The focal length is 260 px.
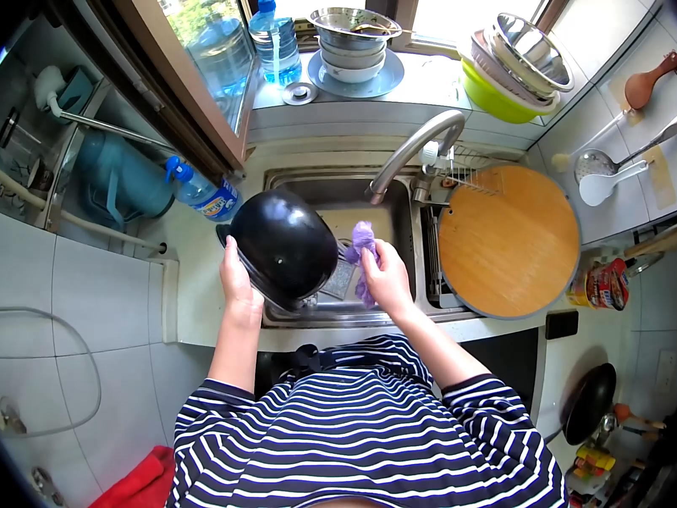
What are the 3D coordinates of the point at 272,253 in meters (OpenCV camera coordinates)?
(-0.105, 0.000, 0.406)

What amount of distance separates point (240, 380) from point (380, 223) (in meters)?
0.634

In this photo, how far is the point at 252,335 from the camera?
0.347 meters

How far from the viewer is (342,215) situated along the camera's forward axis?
2.815 feet

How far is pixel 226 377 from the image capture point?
32.0 centimetres

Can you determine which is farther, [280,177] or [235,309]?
[280,177]

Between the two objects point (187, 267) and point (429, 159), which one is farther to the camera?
point (187, 267)

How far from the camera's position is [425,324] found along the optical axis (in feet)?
1.140

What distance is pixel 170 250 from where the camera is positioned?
63.4 cm

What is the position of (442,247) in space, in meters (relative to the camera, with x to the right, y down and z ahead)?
(0.281, -0.017, 0.664)

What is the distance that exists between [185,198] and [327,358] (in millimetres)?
467

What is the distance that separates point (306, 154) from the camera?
656 mm

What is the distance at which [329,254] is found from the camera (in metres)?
0.463

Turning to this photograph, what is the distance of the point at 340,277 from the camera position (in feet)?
2.686

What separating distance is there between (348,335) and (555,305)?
0.626 meters

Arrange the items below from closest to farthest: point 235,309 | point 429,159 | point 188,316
point 235,309 → point 429,159 → point 188,316

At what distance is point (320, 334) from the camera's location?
58.9cm

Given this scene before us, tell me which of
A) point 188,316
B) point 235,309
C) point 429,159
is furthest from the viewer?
point 188,316

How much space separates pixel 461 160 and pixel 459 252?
0.238m

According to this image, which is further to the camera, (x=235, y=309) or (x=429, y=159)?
(x=429, y=159)

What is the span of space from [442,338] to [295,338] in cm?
37.1

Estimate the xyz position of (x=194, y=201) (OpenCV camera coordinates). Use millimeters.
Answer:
(-330, -117, 520)

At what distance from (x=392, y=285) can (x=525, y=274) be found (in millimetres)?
409
